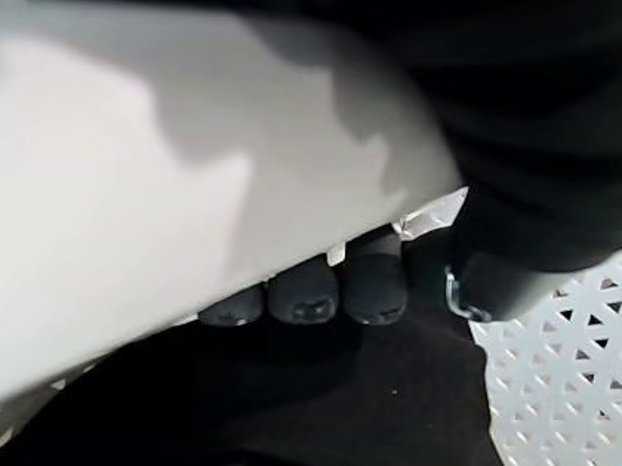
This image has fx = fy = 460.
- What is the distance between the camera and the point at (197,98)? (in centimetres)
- The depth is 5.9 centimetres.
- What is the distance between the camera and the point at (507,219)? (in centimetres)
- The depth is 8.1 centimetres.
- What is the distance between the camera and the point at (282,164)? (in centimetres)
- The depth is 6.8 centimetres.
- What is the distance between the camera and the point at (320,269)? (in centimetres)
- The depth is 10.3 centimetres.
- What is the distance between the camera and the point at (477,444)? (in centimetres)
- The depth is 13.0 centimetres.
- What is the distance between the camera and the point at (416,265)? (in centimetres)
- The depth is 11.4 centimetres.
